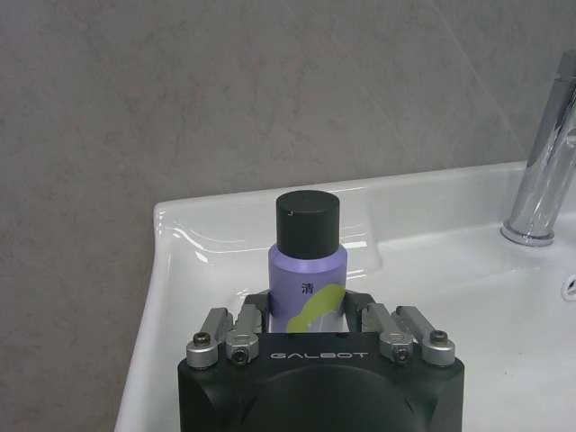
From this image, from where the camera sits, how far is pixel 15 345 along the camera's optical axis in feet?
1.225

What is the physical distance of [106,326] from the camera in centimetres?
39.0

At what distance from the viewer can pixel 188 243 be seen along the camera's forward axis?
0.321 metres

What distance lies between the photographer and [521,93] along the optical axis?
1.315ft

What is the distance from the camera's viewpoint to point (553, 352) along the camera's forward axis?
0.363 m

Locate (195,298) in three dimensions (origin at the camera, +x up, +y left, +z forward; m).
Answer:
(-0.062, 0.075, 0.280)

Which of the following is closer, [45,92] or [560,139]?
[45,92]

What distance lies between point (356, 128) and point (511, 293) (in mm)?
223

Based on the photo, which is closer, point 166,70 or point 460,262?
point 166,70

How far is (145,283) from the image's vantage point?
381mm

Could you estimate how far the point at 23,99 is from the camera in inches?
11.49

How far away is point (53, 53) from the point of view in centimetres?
28.5

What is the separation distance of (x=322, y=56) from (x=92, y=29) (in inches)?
7.80

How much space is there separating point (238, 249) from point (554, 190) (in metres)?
0.327

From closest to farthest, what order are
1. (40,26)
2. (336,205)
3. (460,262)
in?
(336,205) → (40,26) → (460,262)

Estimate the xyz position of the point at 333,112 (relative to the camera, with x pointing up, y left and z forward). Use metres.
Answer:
(0.109, -0.044, 0.358)

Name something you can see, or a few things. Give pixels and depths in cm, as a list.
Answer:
- small purple bottle [308, 279]: 17.8 cm

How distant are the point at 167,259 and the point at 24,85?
18.6 centimetres
